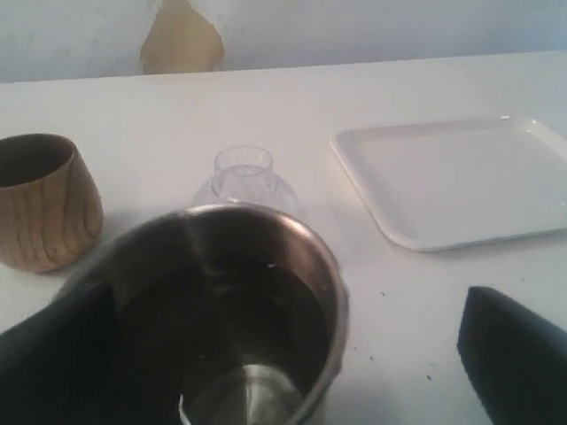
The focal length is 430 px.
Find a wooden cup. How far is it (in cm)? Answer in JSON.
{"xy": [50, 199], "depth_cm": 26.6}
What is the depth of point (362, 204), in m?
0.368
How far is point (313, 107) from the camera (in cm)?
51.2
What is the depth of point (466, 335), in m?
0.117
